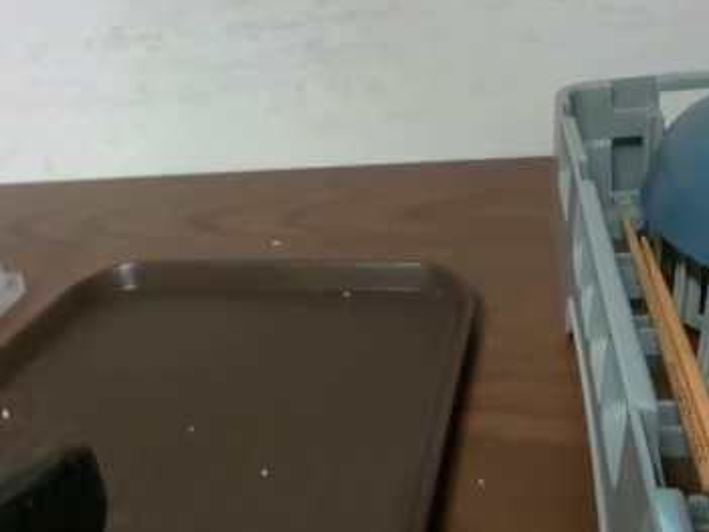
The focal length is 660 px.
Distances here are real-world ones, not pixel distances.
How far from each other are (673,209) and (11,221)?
59.2cm

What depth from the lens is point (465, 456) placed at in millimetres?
310

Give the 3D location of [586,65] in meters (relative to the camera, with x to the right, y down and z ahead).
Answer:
(0.200, -0.172, 0.544)

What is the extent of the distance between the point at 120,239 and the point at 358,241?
0.702 feet

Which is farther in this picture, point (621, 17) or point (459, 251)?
point (621, 17)

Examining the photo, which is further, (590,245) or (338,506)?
(338,506)

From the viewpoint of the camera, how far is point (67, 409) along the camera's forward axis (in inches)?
15.51

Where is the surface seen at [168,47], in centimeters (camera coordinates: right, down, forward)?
(-17.2, -20.5, 62.9)

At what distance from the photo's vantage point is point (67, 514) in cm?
9.1

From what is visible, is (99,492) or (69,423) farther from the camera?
(69,423)

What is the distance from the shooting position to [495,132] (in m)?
0.59

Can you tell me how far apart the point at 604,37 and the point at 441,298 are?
28.2 cm

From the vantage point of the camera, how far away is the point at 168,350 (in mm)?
426

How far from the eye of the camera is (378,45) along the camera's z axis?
1.902 feet

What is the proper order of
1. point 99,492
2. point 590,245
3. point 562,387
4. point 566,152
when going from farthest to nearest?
point 566,152
point 562,387
point 590,245
point 99,492

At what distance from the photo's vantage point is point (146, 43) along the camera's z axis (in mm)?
633

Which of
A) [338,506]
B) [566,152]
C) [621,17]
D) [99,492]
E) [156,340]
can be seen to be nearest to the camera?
[99,492]

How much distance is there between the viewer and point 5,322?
49.2cm

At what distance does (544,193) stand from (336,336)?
228 mm

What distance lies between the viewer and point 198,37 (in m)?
0.62

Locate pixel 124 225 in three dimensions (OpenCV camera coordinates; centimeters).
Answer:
(-20.2, -3.6, 60.2)

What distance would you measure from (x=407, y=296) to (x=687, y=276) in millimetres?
173

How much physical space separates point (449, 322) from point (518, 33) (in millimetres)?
286
